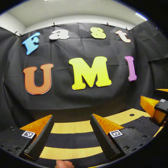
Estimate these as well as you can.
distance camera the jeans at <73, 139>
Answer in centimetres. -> Approximately 33cm
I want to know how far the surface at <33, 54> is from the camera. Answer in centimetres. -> Approximately 56cm
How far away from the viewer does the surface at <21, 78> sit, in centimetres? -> Approximately 53cm
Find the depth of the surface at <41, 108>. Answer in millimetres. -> Approximately 540mm
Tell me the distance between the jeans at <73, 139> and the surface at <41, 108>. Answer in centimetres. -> Approximately 41cm
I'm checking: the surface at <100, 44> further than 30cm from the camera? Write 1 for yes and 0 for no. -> 1
